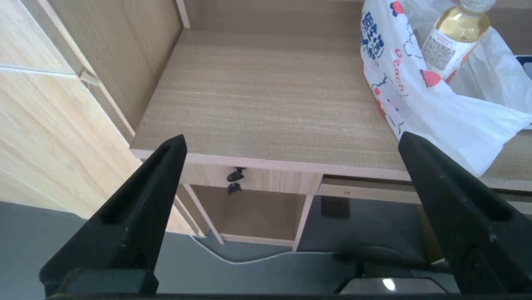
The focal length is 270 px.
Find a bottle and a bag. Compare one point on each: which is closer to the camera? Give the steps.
Bottle: pixel (462, 24), depth ≈ 36.9 cm
Bag: pixel (468, 117), depth ≈ 32.8 cm
Depths: 32.8 < 36.9
Closer to the camera: bag
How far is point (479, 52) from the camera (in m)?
0.43
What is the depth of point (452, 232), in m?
0.09
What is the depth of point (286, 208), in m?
0.97
